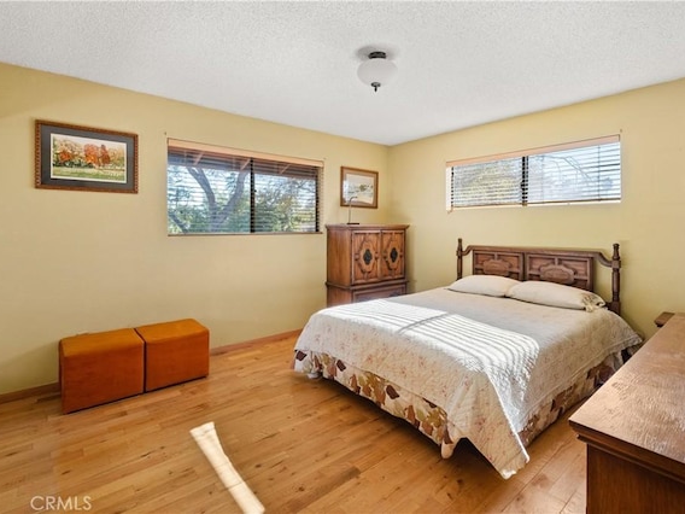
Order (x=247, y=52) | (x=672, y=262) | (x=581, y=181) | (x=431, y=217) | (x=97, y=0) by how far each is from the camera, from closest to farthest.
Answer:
(x=97, y=0), (x=247, y=52), (x=672, y=262), (x=581, y=181), (x=431, y=217)

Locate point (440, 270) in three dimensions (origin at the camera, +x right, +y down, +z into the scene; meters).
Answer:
(1.25, 0.18, 4.62)

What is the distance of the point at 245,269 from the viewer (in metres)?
3.95

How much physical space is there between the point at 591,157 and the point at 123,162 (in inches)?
166

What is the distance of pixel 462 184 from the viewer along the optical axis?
4417mm

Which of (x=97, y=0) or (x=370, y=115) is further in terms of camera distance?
(x=370, y=115)

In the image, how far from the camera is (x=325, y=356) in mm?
2994

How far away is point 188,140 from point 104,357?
2037 millimetres

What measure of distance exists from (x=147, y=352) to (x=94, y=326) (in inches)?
24.1

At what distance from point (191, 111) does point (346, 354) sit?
2700 millimetres

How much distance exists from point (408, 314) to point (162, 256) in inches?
90.5

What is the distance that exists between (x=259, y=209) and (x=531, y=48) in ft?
9.43

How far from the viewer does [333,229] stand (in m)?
4.51

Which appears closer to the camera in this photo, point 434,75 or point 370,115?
point 434,75

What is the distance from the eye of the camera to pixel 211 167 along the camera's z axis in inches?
148

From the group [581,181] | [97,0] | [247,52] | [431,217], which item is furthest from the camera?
[431,217]

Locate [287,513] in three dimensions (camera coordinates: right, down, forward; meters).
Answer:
(-0.25, 1.16, 1.66)

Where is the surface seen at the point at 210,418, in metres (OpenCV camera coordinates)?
(-0.90, 1.10, 2.52)

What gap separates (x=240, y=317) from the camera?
3927mm

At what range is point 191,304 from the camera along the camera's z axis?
3593mm

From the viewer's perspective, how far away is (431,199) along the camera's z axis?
468cm

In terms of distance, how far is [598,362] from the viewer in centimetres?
270
